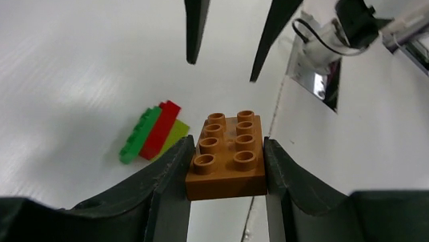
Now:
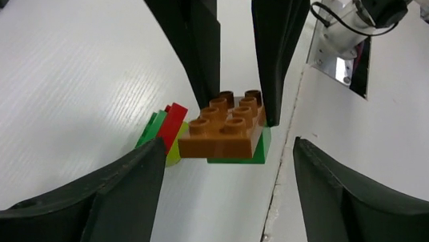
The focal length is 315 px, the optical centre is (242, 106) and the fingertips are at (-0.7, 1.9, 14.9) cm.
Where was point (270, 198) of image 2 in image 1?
[252, 199]
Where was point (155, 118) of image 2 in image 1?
[150, 114]
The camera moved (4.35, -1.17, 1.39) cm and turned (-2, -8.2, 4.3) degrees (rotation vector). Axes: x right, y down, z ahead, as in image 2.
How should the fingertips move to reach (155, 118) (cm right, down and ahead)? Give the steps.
In image 1: (150, 114)
Lens distortion: small
Without the rotation = (150, 114) rotated by (2, 8.2, -4.3) degrees = (198, 108)
Disparity in x = 198 - 155 = 43 px
Pixels from centre = 198 - 242 = -44 px
Depth = (focal length * move right - pixels from centre * move ahead) / disparity = (315 * 4.35 - (-44) * 1.39) / 43 = (1370.25 - (-61.16)) / 43 = 1431.41 / 43 = 33.3 cm
Right of the camera = (x - centre x) * depth / focal length = (155 - 242) * 33.3 / 315 = -9.2 cm
Down from the camera = (y - centre y) * depth / focal length = (118 - 106) * 33.3 / 315 = 1.3 cm
From the fingertips = (right, down, depth) - fingertips = (-9.2, 1.3, 33.3) - (-0.7, 1.9, 14.9) = (-8.5, -0.6, 18.4) cm
Is that point where the fingertips would close? no
